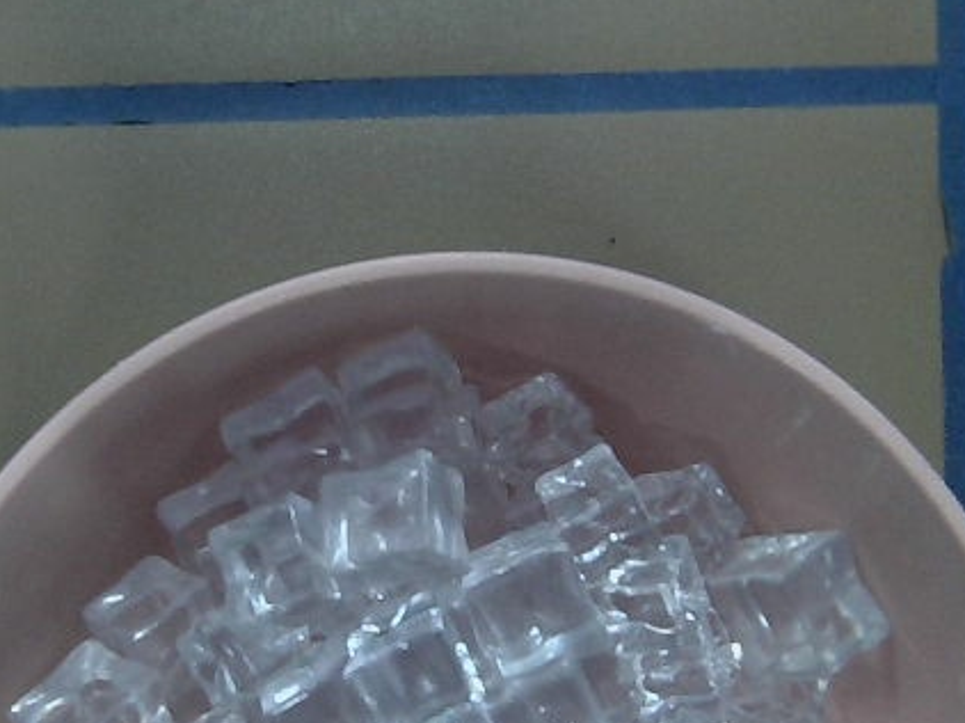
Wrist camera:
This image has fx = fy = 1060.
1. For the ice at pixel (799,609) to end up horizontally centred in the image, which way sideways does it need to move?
left
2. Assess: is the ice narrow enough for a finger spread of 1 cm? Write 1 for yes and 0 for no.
0
